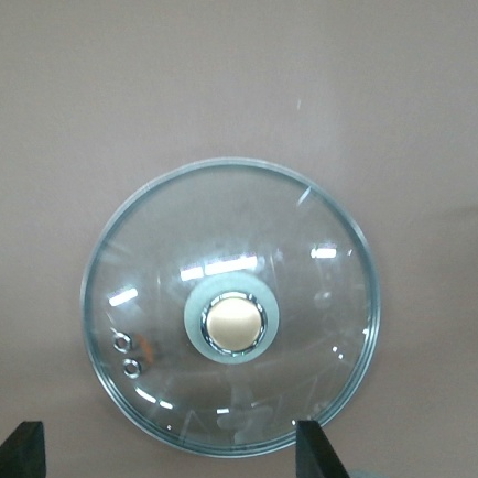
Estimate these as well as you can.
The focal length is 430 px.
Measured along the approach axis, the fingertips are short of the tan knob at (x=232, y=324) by 140 millimeters.
